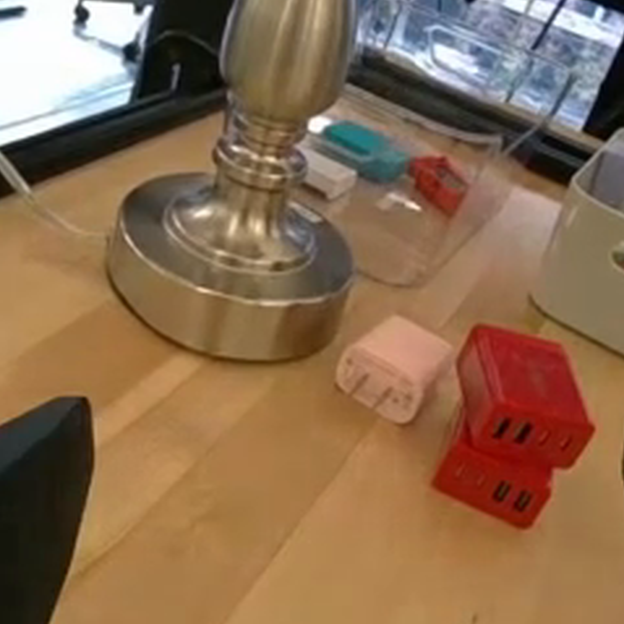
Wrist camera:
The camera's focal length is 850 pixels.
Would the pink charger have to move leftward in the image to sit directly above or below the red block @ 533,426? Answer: No
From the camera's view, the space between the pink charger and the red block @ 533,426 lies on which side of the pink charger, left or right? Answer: Right
